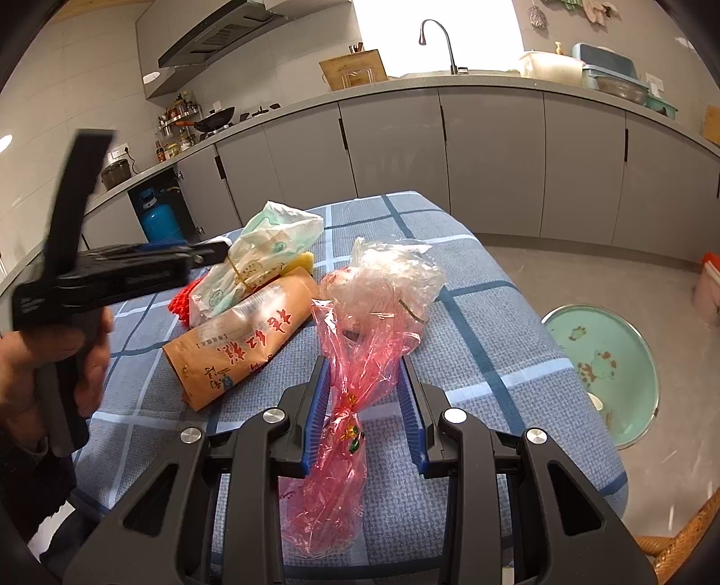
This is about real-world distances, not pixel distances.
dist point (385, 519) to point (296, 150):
1386 mm.
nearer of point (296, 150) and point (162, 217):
Point (296, 150).
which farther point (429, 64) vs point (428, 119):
Point (429, 64).
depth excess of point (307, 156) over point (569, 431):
1069 mm.
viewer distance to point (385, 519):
111 mm.
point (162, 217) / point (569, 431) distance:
2131 mm.
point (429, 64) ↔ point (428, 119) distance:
651 mm.
